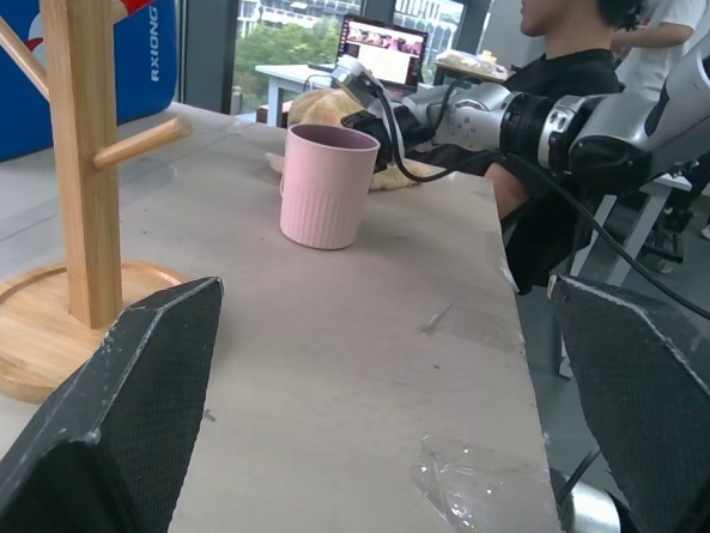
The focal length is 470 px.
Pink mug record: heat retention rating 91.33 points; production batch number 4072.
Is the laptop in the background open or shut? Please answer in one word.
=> Open
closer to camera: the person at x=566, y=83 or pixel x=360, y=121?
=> pixel x=360, y=121
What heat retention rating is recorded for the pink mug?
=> The recorded heat retention rating of the pink mug is 91.33 points.
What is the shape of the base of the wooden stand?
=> The base of the wooden stand is round and flat, like a disc.
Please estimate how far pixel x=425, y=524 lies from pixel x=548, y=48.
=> 93.5 cm
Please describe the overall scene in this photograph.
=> A pink mug and a wooden stand with pegs rest on a light-coloured table, with two dark gripper fingers in the foreground. A silver and black robotic arm extends over the right side of the table. Behind it are people, a laptop on another table, and large windows.
